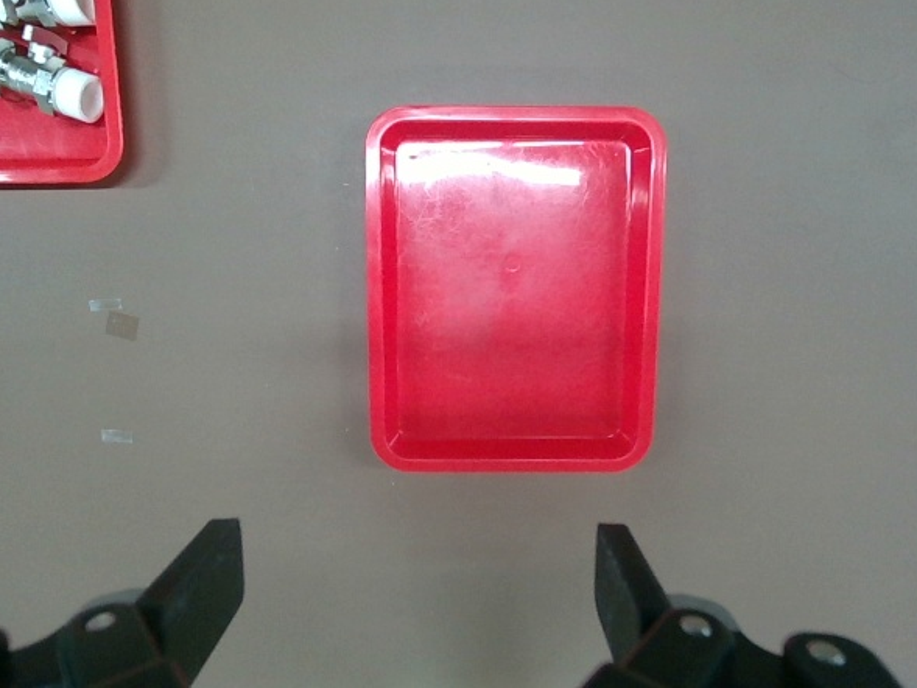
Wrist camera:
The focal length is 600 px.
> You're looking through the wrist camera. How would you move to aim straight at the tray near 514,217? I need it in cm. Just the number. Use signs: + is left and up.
[-6.1, 10.6]
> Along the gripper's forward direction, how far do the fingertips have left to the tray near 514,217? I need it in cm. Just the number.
41.3
